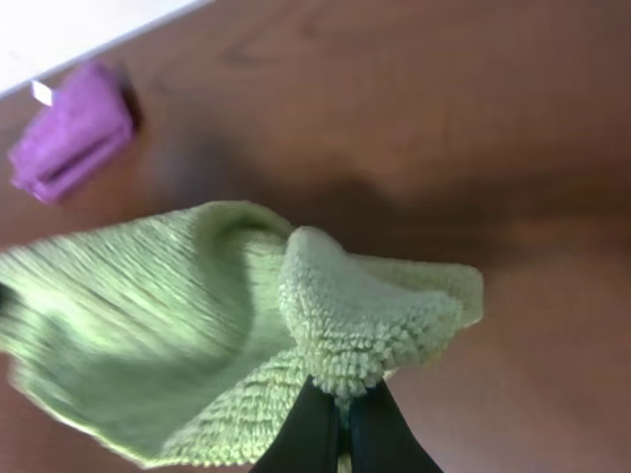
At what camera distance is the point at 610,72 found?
0.258m

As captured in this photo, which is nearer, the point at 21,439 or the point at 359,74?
the point at 359,74

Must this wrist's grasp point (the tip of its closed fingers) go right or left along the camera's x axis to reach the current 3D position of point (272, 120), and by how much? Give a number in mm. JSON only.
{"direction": "left", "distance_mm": 43}

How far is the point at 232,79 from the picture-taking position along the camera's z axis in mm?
439

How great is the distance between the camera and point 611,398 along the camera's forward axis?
21.1 cm

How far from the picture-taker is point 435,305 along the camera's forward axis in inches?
3.78

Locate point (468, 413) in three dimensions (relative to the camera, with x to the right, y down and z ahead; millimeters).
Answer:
(89, 102, 242)

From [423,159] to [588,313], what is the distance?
0.145 m

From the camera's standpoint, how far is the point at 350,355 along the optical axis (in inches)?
3.13

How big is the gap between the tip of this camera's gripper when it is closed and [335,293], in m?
0.022

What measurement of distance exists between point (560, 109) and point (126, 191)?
41.3 centimetres

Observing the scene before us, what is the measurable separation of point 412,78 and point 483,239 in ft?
0.477

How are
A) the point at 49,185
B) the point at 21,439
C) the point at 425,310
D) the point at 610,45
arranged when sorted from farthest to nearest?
1. the point at 49,185
2. the point at 21,439
3. the point at 610,45
4. the point at 425,310

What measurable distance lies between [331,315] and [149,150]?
1.423ft

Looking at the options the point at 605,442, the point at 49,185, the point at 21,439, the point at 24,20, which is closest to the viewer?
the point at 605,442

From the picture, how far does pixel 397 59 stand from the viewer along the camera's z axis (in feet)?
1.126

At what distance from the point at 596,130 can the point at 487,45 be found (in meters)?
0.104

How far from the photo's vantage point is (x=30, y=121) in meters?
0.637

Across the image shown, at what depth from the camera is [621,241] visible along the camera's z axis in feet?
0.751

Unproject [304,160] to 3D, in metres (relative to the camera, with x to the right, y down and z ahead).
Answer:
(-0.009, -0.063, 0.359)

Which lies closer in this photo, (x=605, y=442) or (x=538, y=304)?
(x=605, y=442)

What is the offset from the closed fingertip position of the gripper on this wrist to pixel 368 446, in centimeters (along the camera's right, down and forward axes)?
(0.3, -0.4, -3.4)

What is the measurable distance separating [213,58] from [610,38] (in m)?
0.367

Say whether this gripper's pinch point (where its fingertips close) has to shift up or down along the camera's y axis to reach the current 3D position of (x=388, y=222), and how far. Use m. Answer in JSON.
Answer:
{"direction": "up", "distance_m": 0.044}

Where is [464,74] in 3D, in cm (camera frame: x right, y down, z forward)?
(11.1, -12.0, 30.9)

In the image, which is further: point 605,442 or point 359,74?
point 359,74

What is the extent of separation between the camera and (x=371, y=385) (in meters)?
0.078
